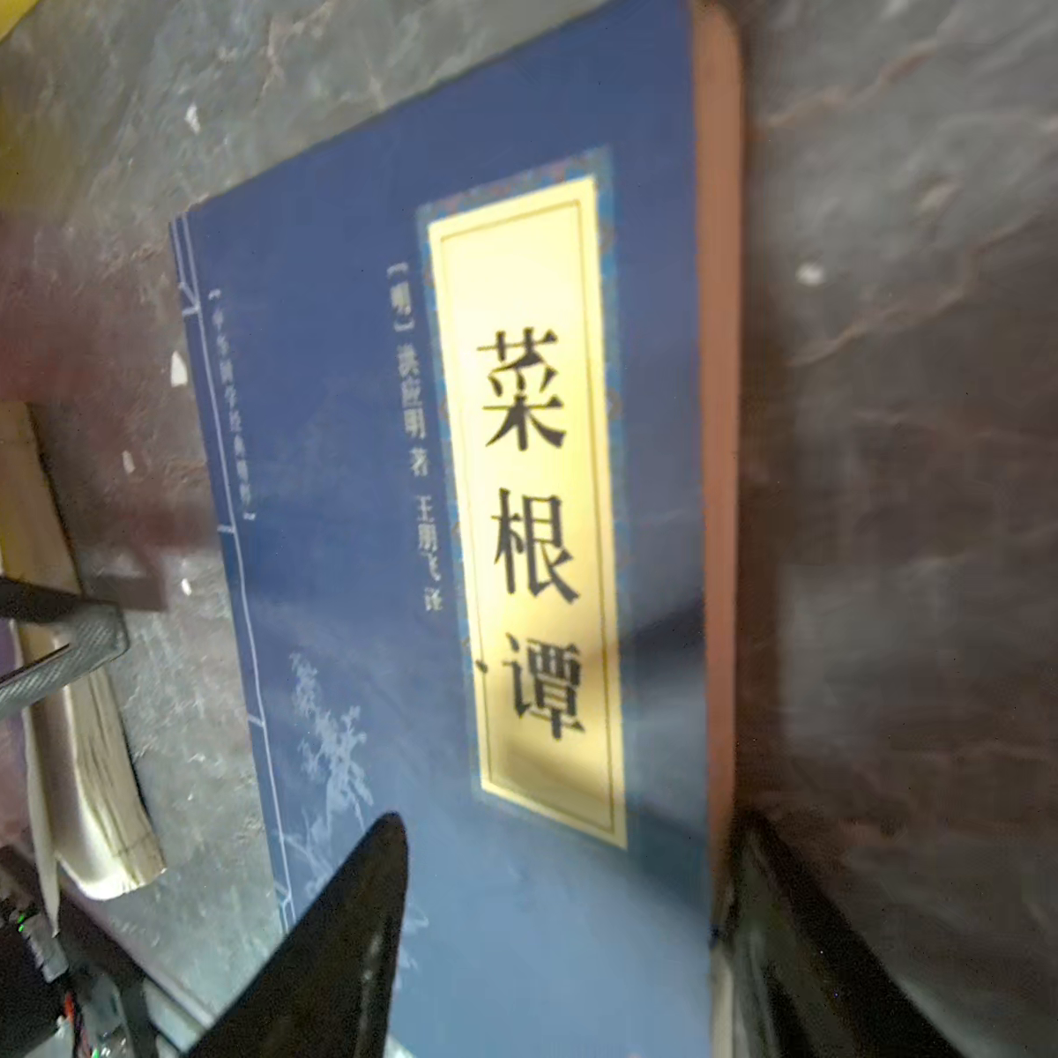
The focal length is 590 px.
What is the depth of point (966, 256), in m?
0.07
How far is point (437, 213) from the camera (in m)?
0.09
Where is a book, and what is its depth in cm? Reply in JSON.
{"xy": [460, 295], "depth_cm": 9.0}
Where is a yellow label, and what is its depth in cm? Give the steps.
Pixel: (513, 255)
Edges: (510, 198), (547, 816)
Span in pixels = √((547 - 510)² + (816 - 198)²) = 619 px
Real span ≈ 9.1 cm
Distance = focal length · real span / span in pixels = 590 · 9.1 / 619 = 8.7 cm
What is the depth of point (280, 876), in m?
0.17
